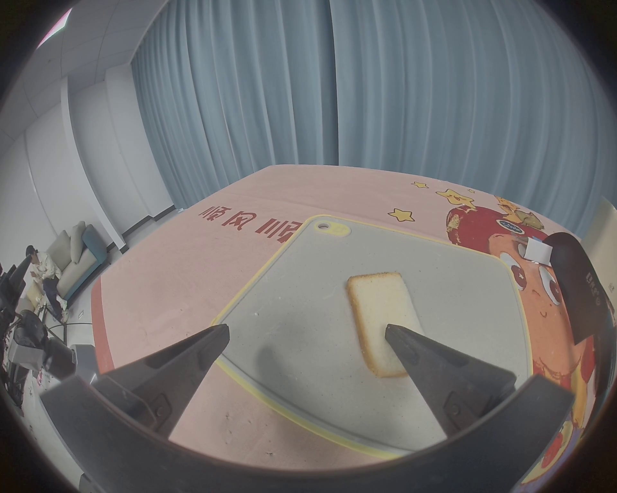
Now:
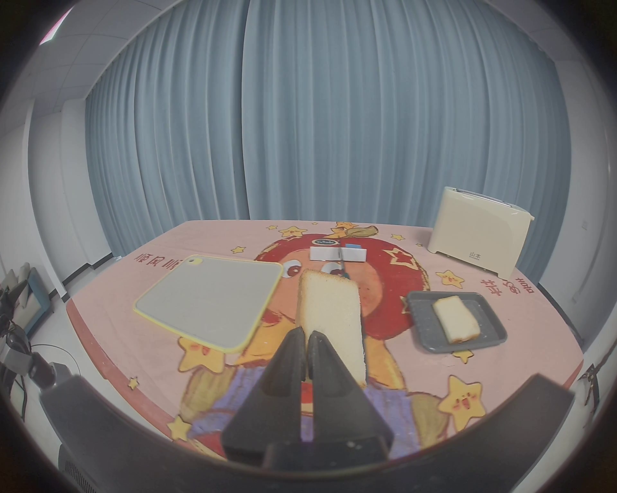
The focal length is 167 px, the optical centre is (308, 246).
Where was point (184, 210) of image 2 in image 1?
[253, 159]
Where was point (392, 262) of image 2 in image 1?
out of view
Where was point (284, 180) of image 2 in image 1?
[388, 127]
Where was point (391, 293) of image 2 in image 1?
out of view
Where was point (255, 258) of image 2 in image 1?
[449, 238]
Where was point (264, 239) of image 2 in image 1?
[429, 203]
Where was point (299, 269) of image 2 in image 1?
[523, 273]
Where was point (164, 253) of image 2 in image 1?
[253, 207]
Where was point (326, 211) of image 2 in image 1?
[435, 172]
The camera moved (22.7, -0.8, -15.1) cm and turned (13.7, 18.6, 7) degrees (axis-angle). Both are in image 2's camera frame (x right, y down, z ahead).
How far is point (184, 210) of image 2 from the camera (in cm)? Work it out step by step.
Match in image 1: (253, 159)
Lens distortion: too large to triangulate
Depth by eye ≈ 120.3 cm
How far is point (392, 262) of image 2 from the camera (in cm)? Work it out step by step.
Match in image 1: out of view, so can't triangulate
Depth by eye ≈ 33.2 cm
